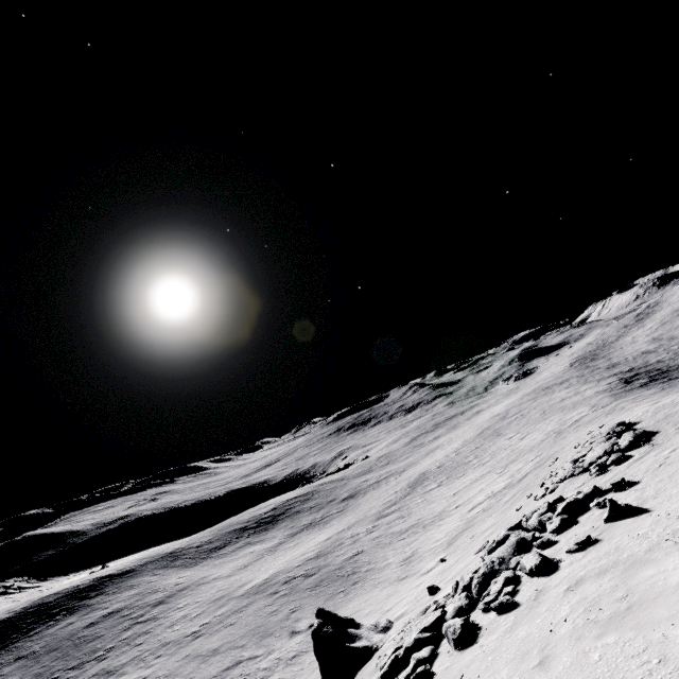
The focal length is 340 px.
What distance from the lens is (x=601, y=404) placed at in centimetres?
3312

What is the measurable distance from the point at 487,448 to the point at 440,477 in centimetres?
691

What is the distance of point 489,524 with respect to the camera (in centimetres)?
2078

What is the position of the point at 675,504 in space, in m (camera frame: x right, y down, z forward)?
(8.21, 4.04, 8.30)

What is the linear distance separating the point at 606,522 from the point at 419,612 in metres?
7.93

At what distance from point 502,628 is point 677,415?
15516 mm

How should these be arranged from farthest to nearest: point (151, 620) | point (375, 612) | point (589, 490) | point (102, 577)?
point (102, 577) > point (151, 620) > point (375, 612) > point (589, 490)

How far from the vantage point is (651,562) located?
6.55m

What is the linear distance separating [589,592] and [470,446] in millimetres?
44162

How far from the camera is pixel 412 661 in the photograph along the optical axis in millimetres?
9242

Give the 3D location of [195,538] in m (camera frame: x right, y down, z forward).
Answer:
(-26.98, 37.34, 63.72)

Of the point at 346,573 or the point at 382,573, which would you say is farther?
the point at 346,573

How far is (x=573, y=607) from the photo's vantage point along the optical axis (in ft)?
22.0

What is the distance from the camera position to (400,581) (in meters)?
20.5

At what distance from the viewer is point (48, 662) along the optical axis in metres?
31.8

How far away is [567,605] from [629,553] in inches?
74.1

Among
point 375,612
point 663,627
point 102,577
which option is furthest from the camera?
point 102,577

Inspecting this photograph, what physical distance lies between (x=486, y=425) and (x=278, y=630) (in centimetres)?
4543

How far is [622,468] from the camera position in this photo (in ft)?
44.9

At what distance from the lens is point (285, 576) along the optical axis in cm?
2927

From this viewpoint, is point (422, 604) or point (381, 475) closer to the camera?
point (422, 604)

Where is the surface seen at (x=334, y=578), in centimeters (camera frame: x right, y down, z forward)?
(-35, 1771, 2512)

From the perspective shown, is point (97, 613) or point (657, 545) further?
point (97, 613)
